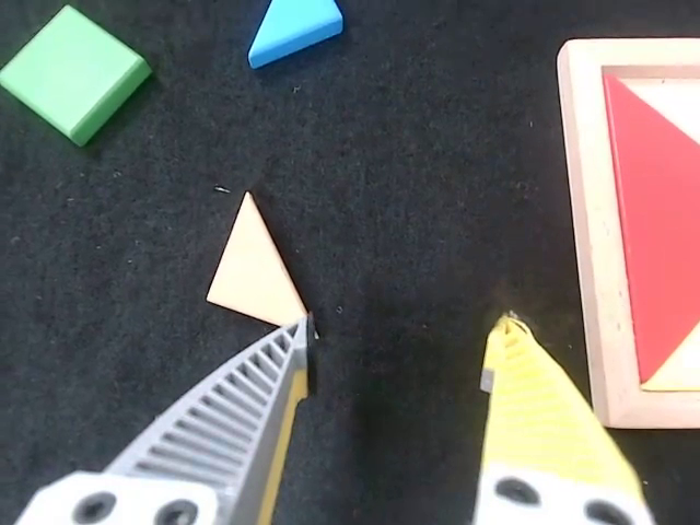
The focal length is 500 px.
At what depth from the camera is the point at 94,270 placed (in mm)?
155

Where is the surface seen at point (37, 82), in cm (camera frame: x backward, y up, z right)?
(-15.9, 5.5, -9.6)

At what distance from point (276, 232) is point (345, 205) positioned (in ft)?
0.077

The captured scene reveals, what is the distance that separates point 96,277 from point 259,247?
0.053 meters

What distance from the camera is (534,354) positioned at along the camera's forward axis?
0.112 m

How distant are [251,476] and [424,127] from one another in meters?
0.120

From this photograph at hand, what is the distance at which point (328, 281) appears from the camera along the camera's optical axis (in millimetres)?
152

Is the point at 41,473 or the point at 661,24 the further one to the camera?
the point at 661,24

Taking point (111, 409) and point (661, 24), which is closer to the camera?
point (111, 409)

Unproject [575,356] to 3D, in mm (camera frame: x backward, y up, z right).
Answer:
(-146, -29, 69)

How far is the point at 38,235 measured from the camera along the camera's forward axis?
15.7 cm

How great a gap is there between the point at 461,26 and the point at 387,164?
2.18 inches

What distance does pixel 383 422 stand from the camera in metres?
0.143

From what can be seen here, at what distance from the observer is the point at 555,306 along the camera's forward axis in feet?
0.489

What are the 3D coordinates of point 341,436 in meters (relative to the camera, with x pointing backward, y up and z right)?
(-0.143, -0.052, 0.001)

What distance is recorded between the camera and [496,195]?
0.514ft

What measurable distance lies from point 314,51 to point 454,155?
0.059m

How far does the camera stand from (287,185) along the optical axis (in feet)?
0.521

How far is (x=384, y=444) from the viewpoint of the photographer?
0.142 meters

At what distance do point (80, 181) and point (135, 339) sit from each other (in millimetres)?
55
